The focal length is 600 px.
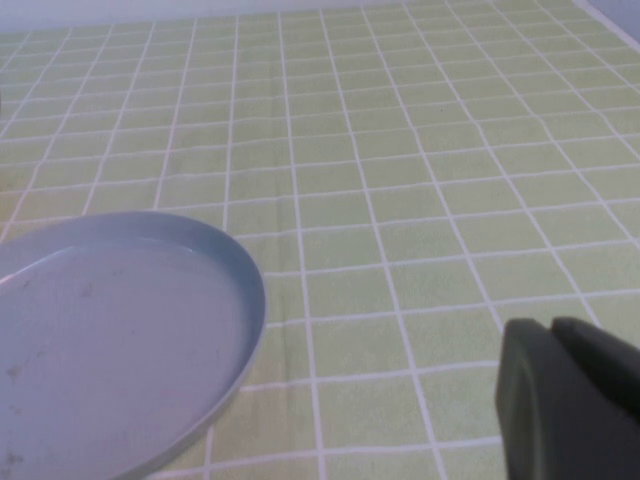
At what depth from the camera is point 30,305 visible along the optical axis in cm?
35.4

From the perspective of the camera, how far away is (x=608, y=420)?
8.1cm

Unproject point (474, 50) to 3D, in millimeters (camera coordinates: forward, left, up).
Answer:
(614, -157, 204)

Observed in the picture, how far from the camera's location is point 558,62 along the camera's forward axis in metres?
0.579

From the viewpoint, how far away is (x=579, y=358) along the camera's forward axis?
0.322ft

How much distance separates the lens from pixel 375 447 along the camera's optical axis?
27.1cm

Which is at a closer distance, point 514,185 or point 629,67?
point 514,185

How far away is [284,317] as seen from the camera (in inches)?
13.30

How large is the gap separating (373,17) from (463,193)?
1.206ft

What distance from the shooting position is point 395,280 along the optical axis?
35.6cm

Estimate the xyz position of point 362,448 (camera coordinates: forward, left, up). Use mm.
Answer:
(271, -20, -87)

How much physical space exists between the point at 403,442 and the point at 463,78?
1.289 ft

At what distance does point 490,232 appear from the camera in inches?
15.21

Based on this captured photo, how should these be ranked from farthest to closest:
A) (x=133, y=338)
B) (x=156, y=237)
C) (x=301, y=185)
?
(x=301, y=185), (x=156, y=237), (x=133, y=338)

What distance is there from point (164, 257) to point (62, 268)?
62 millimetres

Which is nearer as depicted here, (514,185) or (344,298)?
(344,298)

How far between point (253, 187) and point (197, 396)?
18.8 cm

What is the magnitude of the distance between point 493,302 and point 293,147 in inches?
8.62

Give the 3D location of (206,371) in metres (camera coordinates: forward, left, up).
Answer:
(0.308, 0.056, -0.060)

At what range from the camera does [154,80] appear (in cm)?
60.0

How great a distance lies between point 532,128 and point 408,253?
187 mm

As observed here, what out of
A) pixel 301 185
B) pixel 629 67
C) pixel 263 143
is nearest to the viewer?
pixel 301 185
